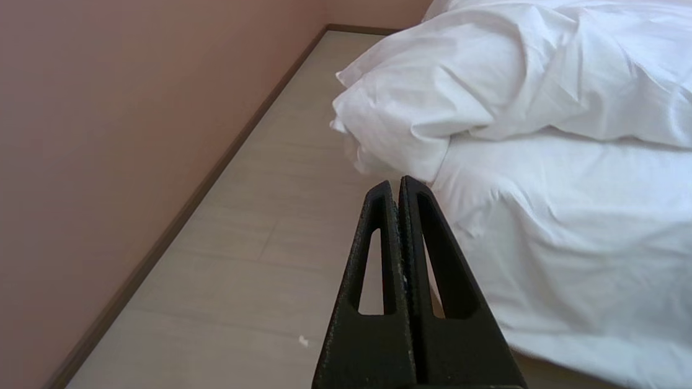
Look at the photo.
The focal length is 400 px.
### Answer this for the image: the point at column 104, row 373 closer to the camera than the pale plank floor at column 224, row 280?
yes

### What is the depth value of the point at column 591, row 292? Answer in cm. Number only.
49.5

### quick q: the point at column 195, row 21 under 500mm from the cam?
no

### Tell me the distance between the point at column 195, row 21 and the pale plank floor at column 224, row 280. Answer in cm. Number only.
72.7

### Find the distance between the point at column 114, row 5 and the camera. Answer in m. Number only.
0.875

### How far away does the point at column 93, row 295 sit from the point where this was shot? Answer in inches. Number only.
35.3

